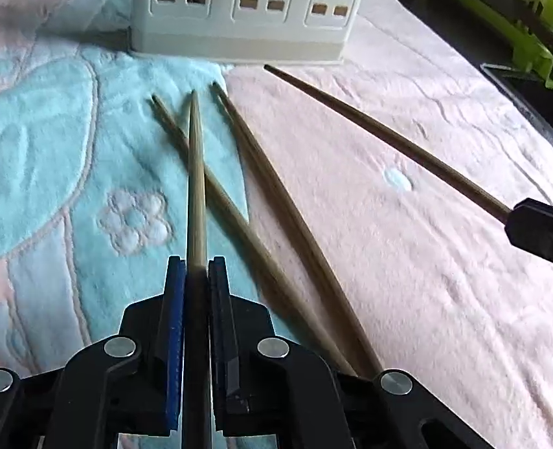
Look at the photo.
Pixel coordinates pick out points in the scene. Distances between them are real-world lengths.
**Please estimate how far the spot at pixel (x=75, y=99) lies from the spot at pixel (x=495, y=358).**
The vector from the spot at pixel (x=75, y=99) to the spot at pixel (x=495, y=358) has a length of 12.0 in.

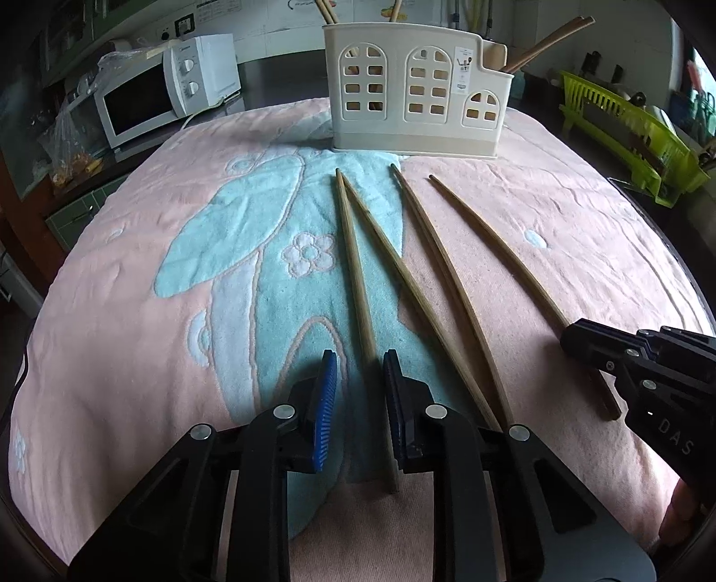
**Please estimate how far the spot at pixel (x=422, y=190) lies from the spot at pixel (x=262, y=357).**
The vector from the spot at pixel (x=422, y=190) to the spot at pixel (x=262, y=357) has a length of 7.1 in.

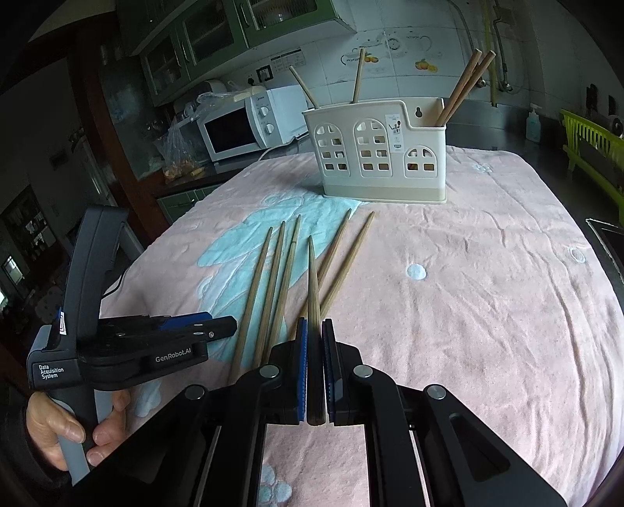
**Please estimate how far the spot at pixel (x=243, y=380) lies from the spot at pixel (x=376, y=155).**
The vector from the spot at pixel (x=243, y=380) to the spot at pixel (x=376, y=155) has a length of 11.9 in.

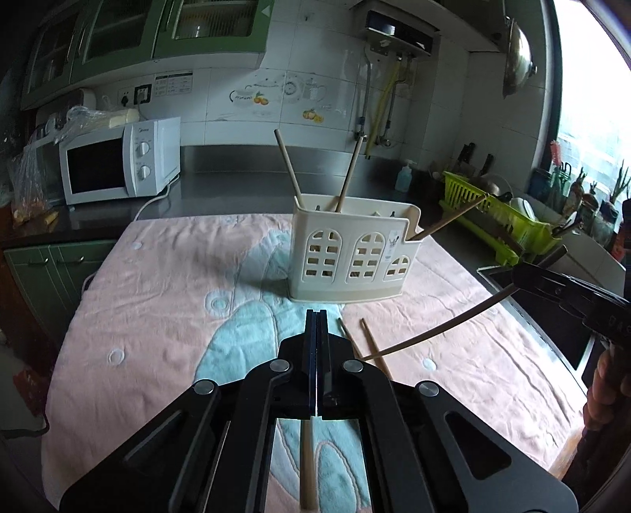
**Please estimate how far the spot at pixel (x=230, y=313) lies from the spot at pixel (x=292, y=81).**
The vector from the spot at pixel (x=230, y=313) to the spot at pixel (x=292, y=81) has a length of 39.2 in.

